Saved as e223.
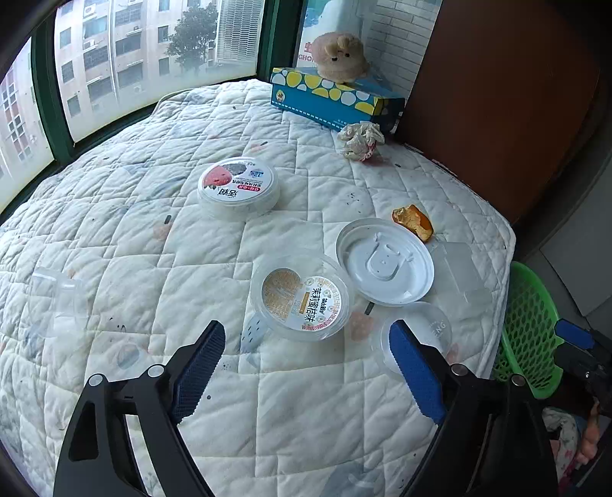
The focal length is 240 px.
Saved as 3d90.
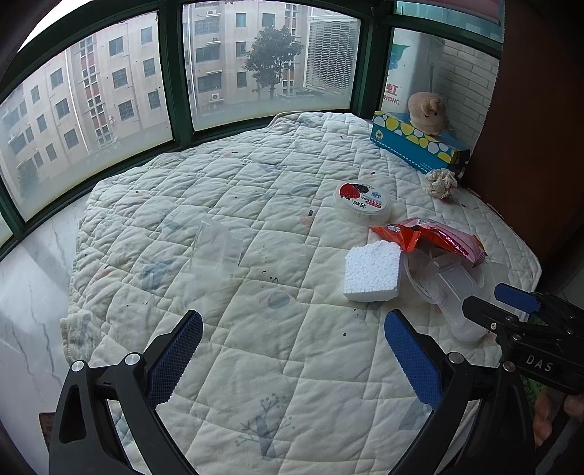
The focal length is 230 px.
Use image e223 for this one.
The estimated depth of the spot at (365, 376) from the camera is 15.8cm.
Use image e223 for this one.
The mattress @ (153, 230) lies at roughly 20.7cm from the camera.
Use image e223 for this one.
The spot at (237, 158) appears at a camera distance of 25.9cm.
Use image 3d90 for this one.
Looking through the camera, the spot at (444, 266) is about 19.2cm away.
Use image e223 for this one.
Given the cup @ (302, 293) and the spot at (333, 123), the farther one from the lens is the spot at (333, 123).
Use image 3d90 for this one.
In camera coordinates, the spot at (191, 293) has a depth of 22.8cm.
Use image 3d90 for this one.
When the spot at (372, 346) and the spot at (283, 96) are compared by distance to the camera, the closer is the spot at (372, 346).
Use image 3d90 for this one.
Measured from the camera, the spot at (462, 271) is 18.8cm away.
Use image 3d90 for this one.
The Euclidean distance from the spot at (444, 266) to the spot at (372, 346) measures 11.1cm.
